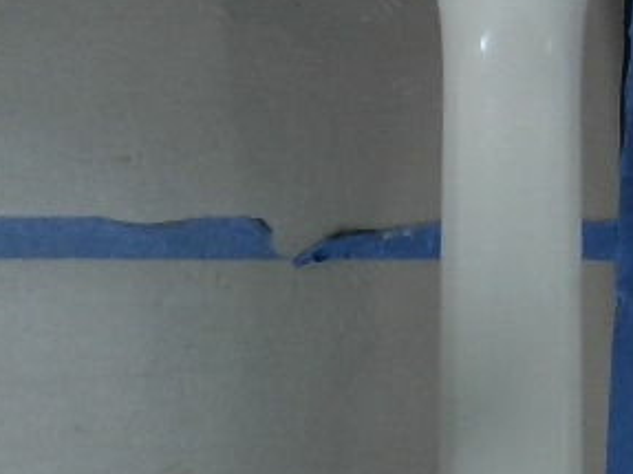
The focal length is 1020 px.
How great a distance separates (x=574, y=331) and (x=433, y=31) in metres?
0.086

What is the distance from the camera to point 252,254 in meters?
0.240

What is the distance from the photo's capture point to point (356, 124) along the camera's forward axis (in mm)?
229

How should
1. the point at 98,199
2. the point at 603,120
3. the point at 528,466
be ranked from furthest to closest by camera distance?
1. the point at 98,199
2. the point at 603,120
3. the point at 528,466

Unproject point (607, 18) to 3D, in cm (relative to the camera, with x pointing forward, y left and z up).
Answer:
(21.5, -6.2, 4.7)

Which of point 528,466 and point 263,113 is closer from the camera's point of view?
point 528,466

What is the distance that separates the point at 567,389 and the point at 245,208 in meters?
0.100

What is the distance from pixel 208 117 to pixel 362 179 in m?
0.037

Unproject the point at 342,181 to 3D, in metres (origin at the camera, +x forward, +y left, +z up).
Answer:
(0.233, -0.006, 0.012)

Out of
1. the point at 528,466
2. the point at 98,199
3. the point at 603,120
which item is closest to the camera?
the point at 528,466

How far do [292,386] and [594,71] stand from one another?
10.2cm

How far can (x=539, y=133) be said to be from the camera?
0.166 metres

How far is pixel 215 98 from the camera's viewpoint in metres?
0.232

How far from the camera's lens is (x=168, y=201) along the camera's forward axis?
240 millimetres

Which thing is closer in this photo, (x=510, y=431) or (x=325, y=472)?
(x=510, y=431)

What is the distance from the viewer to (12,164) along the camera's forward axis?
243 millimetres

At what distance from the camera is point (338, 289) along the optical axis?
0.785 ft

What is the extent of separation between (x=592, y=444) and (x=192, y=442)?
0.320ft

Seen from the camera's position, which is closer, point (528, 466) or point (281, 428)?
point (528, 466)

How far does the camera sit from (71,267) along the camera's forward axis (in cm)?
24.7

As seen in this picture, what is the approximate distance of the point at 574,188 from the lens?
6.52 inches

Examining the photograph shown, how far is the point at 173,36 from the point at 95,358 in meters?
0.079

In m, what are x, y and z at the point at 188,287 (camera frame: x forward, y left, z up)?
(0.245, 0.029, -0.012)
